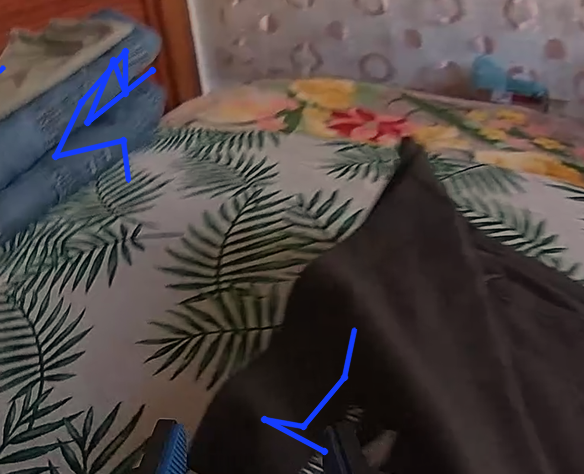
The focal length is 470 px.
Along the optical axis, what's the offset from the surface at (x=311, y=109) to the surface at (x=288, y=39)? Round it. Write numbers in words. eighty-eight centimetres
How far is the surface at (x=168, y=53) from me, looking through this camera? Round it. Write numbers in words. one hundred thirty-three centimetres
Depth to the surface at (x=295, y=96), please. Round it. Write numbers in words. one hundred twenty-eight centimetres
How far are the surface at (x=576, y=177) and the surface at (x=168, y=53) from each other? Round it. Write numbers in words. one hundred thirteen centimetres
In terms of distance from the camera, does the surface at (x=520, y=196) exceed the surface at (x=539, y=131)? no
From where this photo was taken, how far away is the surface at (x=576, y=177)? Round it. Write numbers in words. ninety-three centimetres
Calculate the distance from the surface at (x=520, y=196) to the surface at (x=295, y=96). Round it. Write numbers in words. ninety-eight centimetres
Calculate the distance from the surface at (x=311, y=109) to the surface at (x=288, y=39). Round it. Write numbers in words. one hundred six centimetres
